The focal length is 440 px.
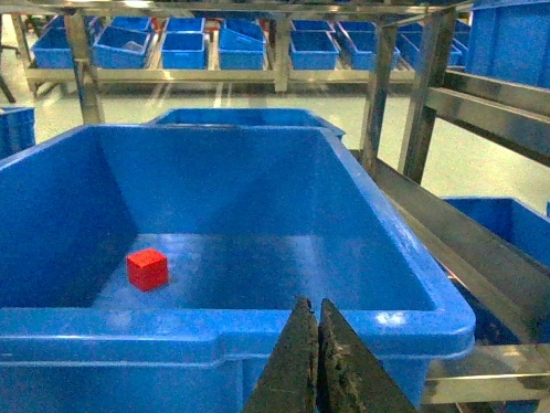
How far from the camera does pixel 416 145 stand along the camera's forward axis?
3.420 feet

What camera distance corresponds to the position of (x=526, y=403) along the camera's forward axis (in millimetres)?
469

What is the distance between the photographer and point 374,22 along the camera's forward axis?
3.105ft

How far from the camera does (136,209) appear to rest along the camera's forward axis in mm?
672

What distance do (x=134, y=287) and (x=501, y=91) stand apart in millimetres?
680

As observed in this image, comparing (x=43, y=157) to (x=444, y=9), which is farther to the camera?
(x=444, y=9)

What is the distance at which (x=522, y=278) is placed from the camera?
0.530 meters

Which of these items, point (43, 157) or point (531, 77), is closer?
point (43, 157)

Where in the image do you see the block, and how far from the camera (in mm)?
(146, 269), 517 mm

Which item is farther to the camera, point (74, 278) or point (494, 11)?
point (494, 11)

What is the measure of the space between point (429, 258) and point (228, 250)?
41.7 centimetres

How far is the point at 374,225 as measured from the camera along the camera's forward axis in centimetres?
32.0

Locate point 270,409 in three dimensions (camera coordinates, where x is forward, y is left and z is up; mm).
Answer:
(66, 1, -31)

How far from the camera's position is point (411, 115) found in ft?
3.349

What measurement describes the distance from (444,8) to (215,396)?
83.5 centimetres

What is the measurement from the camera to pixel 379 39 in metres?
0.976

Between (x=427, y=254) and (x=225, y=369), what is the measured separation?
136 millimetres

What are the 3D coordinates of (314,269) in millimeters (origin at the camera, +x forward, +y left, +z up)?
(590, -53, -85)
